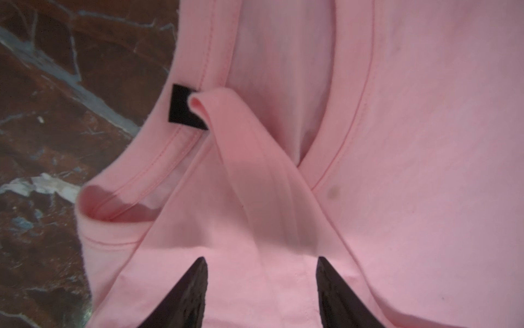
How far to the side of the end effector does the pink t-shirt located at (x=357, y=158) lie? Close to 0.051 m right.
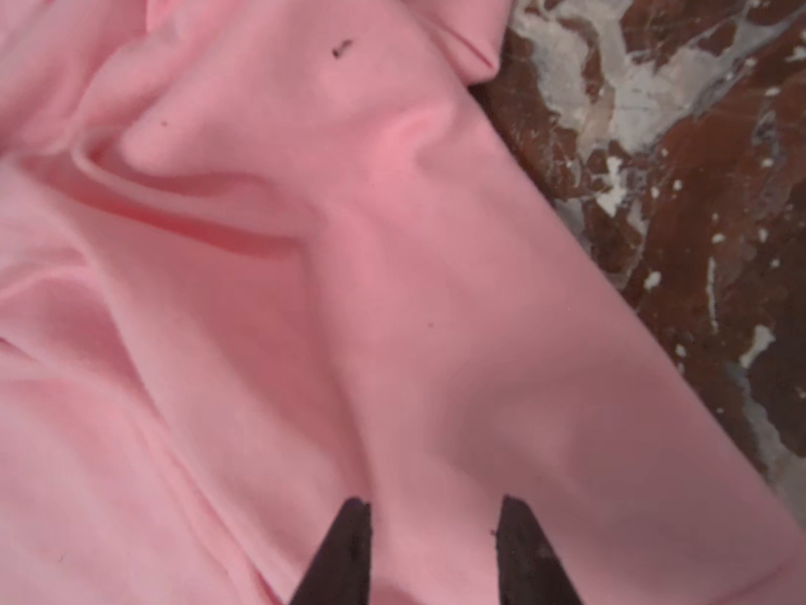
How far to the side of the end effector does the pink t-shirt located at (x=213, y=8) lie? Close to 0.049 m left.
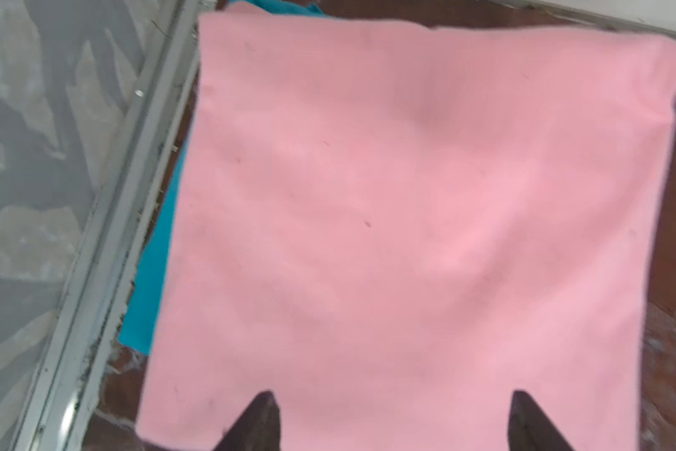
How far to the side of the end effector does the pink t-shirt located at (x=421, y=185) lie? Close to 0.016 m right.
